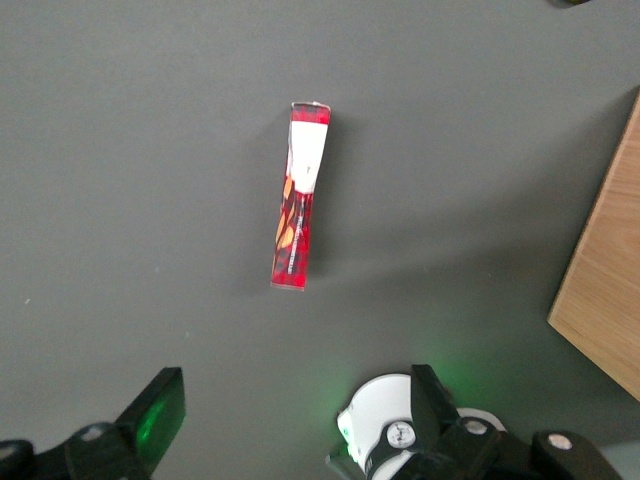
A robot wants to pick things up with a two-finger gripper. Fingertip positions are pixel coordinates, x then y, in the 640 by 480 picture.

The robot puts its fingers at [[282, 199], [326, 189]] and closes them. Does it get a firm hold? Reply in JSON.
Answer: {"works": true}

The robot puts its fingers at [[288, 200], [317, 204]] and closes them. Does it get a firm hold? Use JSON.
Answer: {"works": true}

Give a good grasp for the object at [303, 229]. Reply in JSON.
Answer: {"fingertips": [[284, 196], [321, 201]]}

